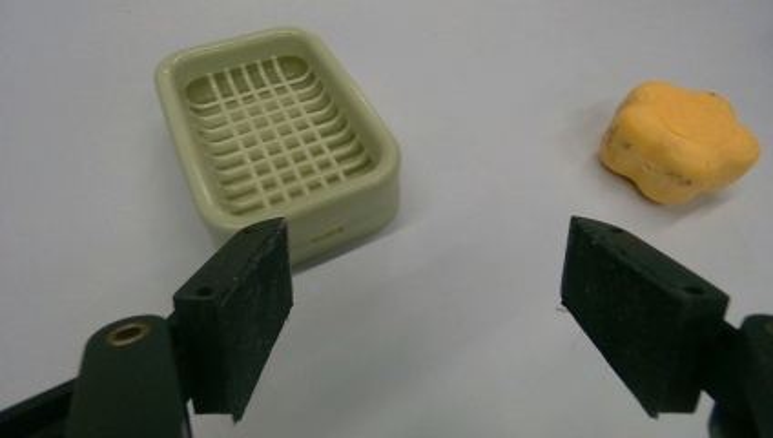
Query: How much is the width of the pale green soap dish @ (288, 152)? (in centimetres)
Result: ~8.2 cm.
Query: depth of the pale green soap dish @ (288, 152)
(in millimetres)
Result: ~183 mm.
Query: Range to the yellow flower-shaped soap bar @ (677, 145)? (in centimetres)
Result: ~17.8 cm.
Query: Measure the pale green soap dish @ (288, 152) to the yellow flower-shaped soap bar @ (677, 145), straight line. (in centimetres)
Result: ~17.7 cm.
